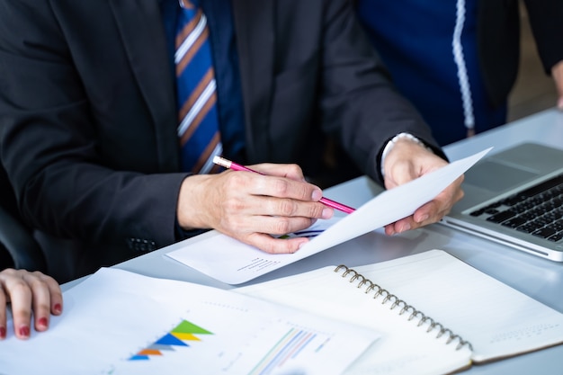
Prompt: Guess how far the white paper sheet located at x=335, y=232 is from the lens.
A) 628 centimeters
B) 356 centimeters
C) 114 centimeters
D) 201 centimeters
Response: C)

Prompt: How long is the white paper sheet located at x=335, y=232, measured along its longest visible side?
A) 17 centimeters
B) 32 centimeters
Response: B)

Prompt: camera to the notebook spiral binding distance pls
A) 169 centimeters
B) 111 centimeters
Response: B)

